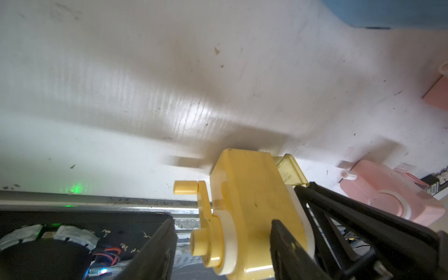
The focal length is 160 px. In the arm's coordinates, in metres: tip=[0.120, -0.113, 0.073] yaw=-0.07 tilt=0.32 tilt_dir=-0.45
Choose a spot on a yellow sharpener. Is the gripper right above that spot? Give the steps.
Yellow sharpener: pixel (252, 206)
Where the gripper would land: (223, 228)
Offset right in the image ≈ 0.022 m
Offset up in the image ≈ 0.003 m
Image right, in the arm's axes = (cos(yaw), sin(yaw)) = (cos(-0.07), sin(-0.07)) = (0.998, -0.070)
Image up, in the arm's axes = (-sin(yaw), cos(yaw)) = (0.070, 0.998)
Move = offset right * image right + offset up * image up = 0.022 * (0.998, -0.070) + 0.003 * (0.070, 0.998) = (0.022, 0.001) m
Target = tip + move = (0.120, -0.113) + (0.022, 0.001) = (0.142, -0.112) m
Length of the move = sqrt(0.022^2 + 0.001^2) = 0.022 m
Lined up (within 0.02 m)? 0.022 >= 0.02, so no
